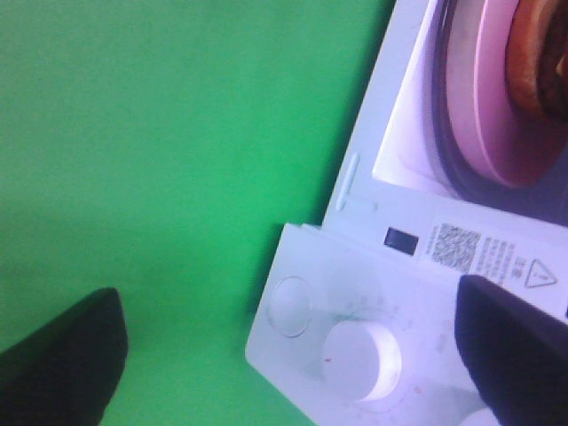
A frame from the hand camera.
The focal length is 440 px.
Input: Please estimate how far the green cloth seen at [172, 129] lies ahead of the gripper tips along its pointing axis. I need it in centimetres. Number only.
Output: 13.3
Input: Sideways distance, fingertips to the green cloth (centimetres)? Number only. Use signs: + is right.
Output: -5.7
